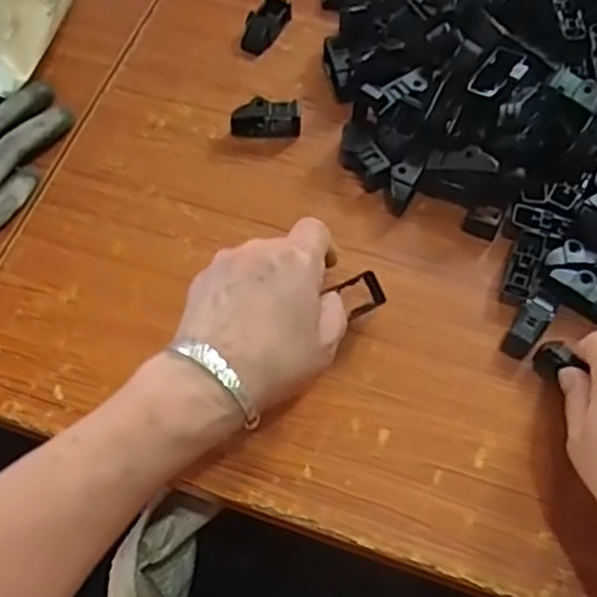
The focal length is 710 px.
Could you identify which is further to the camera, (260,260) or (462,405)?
(462,405)

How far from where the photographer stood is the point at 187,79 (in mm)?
548

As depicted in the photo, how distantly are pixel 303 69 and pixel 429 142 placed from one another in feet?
0.435

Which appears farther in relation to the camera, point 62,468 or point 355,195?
point 355,195

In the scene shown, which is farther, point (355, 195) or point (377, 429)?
point (355, 195)

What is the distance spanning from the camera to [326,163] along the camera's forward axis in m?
0.512

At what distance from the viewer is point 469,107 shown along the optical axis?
1.633 ft

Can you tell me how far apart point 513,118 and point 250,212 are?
18.5cm

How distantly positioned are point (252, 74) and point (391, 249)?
18.7 cm

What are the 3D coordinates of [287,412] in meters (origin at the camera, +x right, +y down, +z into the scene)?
(-0.007, 0.069, 0.427)

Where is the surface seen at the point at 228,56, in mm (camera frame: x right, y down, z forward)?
(-55, -190, 558)

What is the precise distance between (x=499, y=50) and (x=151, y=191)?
10.47 inches

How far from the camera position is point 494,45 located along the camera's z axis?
1.652 feet

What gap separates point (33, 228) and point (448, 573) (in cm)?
34.6

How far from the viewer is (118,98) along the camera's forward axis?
53.7 centimetres

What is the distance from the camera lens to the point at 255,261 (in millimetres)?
379

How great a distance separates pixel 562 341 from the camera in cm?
43.3

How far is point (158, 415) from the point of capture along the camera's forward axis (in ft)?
1.096

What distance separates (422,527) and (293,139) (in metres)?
0.287

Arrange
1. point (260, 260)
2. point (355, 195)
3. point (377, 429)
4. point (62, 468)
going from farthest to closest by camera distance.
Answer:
point (355, 195)
point (377, 429)
point (260, 260)
point (62, 468)

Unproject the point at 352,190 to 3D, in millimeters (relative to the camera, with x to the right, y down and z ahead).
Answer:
(38, -76, 500)

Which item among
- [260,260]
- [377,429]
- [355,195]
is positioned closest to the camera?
[260,260]

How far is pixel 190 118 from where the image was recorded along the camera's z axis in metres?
0.532
